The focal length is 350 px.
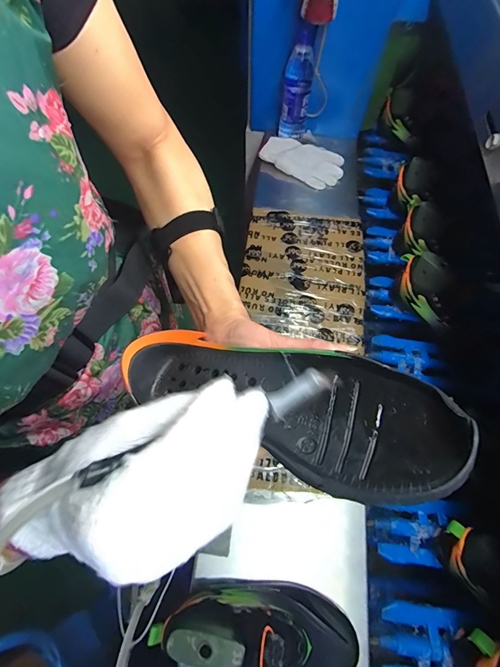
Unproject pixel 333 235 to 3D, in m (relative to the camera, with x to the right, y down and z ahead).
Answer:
(0.178, -0.209, 0.736)

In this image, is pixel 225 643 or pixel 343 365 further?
pixel 225 643

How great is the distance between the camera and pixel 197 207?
13.47 inches

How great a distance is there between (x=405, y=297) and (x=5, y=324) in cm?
63.1

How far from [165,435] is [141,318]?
8.82 inches

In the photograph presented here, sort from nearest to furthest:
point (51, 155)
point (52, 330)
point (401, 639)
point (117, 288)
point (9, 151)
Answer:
point (9, 151) → point (51, 155) → point (52, 330) → point (117, 288) → point (401, 639)

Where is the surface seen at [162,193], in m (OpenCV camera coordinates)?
(-0.086, -0.138, 0.341)

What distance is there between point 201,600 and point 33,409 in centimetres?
29.8

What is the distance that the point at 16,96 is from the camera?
0.163 meters

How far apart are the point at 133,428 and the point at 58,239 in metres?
0.116

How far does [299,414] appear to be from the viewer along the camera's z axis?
25.0 centimetres

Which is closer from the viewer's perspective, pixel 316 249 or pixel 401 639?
pixel 401 639

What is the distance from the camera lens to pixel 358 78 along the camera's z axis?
0.779 m

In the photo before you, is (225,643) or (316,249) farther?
(316,249)

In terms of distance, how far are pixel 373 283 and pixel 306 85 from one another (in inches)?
17.85

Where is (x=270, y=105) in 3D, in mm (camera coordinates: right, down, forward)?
(49, -557, 846)

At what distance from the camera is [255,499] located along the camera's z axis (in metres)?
0.512

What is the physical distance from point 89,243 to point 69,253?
19 mm

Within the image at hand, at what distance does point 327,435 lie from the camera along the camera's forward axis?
0.775ft

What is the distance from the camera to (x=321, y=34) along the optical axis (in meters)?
0.685

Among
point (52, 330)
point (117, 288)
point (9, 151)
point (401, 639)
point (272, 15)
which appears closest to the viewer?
point (9, 151)

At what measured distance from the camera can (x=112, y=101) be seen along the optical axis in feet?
0.893

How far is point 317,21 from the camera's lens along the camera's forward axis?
640mm
